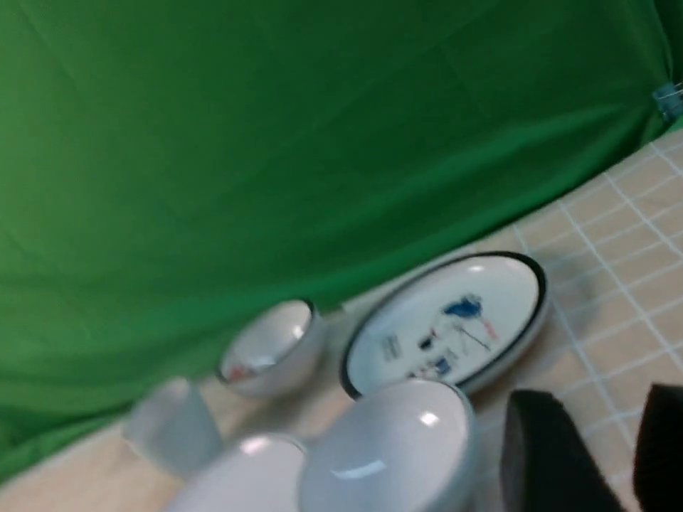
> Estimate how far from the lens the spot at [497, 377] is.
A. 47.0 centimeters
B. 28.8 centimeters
A.
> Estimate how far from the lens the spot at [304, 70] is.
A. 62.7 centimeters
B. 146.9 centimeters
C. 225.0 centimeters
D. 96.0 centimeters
A.
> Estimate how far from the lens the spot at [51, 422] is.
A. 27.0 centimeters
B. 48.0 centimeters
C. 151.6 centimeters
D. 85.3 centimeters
D.
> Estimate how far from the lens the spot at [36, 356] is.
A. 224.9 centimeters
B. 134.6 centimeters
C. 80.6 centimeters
C.
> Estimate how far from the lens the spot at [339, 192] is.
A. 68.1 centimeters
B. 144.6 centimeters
A.
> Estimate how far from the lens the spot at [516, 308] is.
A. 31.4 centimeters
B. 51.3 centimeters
B.
